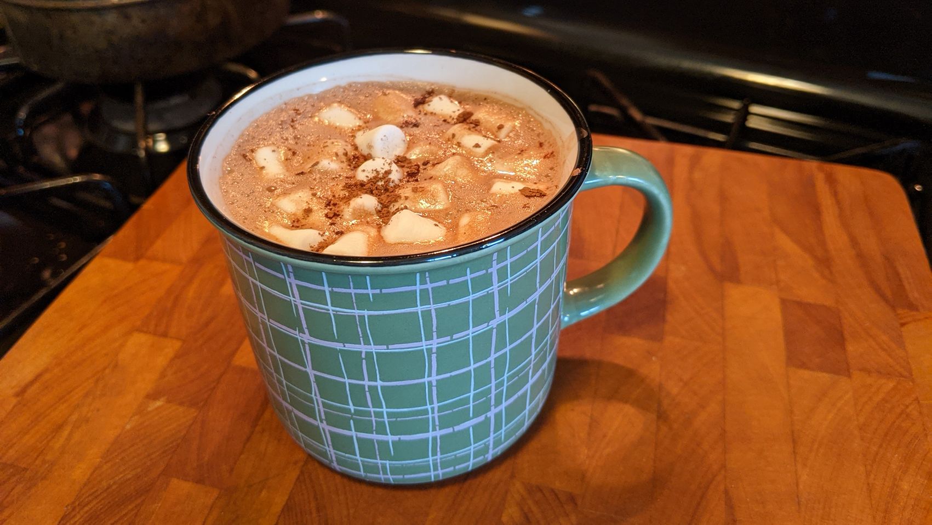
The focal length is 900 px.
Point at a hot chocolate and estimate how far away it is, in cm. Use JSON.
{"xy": [390, 169], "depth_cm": 22.7}
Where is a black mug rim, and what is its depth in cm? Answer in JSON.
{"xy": [402, 258], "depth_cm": 18.2}
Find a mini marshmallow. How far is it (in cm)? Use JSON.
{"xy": [411, 229], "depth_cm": 20.7}
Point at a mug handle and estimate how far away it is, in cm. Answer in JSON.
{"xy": [640, 245], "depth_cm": 24.7}
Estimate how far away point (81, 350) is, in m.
0.27
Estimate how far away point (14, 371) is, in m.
0.27
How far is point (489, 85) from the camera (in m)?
0.26
